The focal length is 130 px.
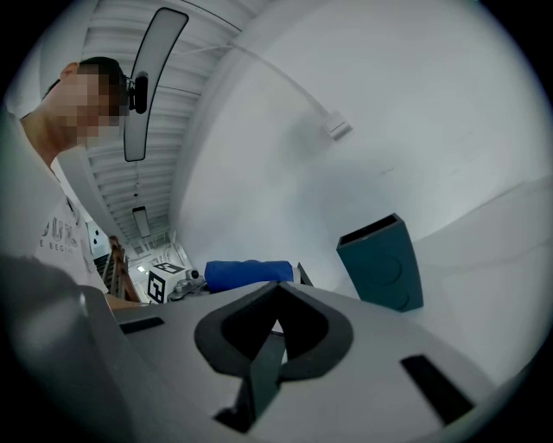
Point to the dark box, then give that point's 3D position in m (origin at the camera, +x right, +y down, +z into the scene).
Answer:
[384, 265], at (0.223, 0.095, 0.215)

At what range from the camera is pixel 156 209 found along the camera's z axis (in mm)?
2067

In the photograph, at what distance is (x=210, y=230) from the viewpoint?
1.268 meters

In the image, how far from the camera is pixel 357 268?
250mm

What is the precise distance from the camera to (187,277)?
219 millimetres

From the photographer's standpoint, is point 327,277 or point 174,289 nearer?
point 174,289

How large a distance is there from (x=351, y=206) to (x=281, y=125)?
0.508 metres

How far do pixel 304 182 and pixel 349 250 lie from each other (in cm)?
41.2

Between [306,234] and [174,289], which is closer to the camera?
[174,289]

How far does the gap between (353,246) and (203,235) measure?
1.574m

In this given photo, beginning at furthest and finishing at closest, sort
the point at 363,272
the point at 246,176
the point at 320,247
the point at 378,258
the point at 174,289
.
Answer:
the point at 246,176
the point at 320,247
the point at 363,272
the point at 378,258
the point at 174,289

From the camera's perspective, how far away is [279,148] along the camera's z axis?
24.00 inches

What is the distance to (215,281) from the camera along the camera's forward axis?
184mm

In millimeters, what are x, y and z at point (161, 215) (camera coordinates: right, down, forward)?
(-2570, -90, 2324)

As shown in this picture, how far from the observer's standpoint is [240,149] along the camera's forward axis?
75.3cm

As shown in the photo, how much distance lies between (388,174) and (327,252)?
43.8cm

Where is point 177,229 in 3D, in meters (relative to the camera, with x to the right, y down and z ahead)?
(-1.965, 0.211, 2.202)

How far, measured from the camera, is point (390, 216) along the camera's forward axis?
0.754 ft
